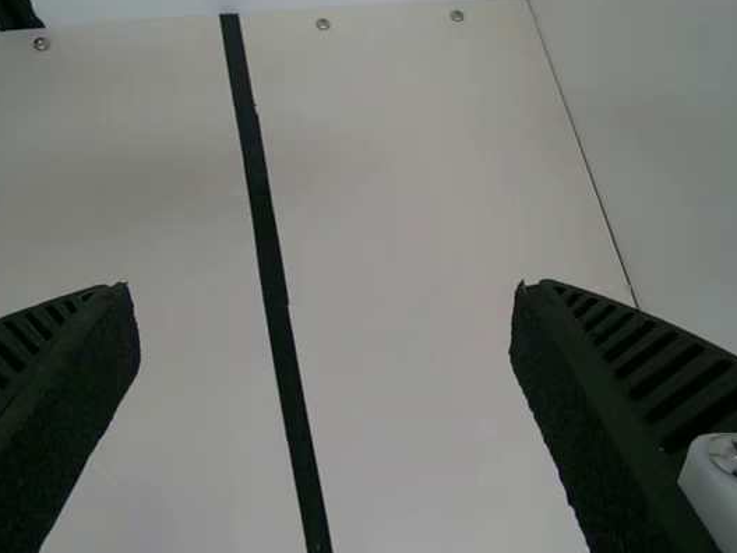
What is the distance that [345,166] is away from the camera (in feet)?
1.590

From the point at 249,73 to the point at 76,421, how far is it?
46.5cm

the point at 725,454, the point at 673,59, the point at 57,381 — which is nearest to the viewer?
the point at 725,454

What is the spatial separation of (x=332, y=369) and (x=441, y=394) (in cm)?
8.8

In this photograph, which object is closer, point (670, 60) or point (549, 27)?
point (670, 60)

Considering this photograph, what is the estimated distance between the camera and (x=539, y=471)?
16.98 inches

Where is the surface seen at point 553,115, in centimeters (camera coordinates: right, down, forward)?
(18.1, -15.8, 53.5)

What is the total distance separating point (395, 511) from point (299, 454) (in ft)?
0.270

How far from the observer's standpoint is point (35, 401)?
78 millimetres

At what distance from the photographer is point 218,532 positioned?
1.265 feet

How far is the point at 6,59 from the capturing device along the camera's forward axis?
46.8 cm

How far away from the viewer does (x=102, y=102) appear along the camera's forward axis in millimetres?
469

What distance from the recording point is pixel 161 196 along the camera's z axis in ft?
1.483

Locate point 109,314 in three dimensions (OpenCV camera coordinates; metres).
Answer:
(-0.049, 0.007, 0.103)

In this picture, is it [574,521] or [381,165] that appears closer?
[574,521]

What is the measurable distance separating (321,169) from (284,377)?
18.2cm

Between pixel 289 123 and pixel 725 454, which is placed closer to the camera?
pixel 725 454

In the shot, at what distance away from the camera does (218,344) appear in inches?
16.67

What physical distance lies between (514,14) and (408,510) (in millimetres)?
490

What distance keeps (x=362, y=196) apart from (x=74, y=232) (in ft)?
0.776

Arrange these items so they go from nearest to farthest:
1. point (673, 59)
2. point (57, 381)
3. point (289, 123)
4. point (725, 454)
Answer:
point (725, 454) < point (57, 381) < point (673, 59) < point (289, 123)

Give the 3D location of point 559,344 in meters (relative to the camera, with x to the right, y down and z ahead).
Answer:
(0.032, 0.011, 0.092)

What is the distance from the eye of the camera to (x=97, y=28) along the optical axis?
49.0 centimetres
